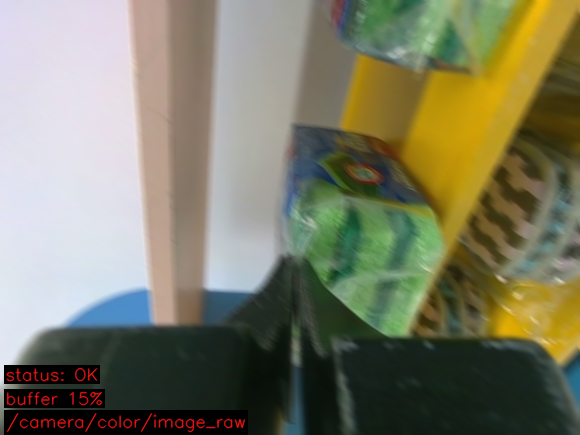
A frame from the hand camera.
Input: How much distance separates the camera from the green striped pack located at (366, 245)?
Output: 14.1 cm.
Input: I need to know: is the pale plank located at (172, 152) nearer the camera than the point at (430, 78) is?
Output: Yes.
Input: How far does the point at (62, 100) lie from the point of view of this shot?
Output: 35.2 cm.
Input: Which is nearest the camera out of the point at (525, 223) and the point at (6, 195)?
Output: The point at (525, 223).
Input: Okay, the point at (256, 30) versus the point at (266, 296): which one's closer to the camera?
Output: The point at (266, 296).
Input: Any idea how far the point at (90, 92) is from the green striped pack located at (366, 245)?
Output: 33.2 cm.
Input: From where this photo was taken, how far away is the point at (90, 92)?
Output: 35.1 cm.
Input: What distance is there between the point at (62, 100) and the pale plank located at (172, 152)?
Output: 29.2 cm.
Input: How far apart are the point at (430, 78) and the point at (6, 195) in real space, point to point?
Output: 44.1 cm.
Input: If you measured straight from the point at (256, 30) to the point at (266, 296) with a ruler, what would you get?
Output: 31.3 cm.
